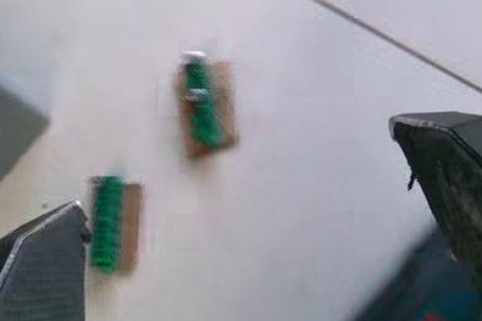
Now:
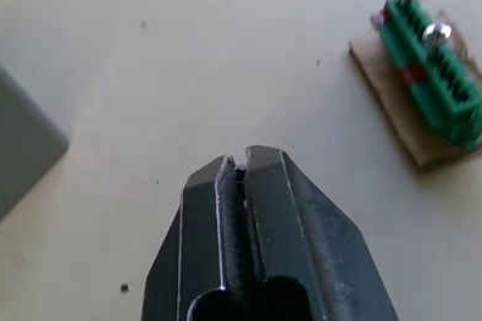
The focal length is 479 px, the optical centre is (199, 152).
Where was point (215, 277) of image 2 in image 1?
on the gripper
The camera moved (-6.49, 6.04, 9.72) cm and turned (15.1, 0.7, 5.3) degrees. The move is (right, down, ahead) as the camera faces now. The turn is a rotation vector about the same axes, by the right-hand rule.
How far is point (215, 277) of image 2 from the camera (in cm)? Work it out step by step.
Match in image 1: it moves with the camera, so can't triangulate
Estimated depth: about 6.5 cm
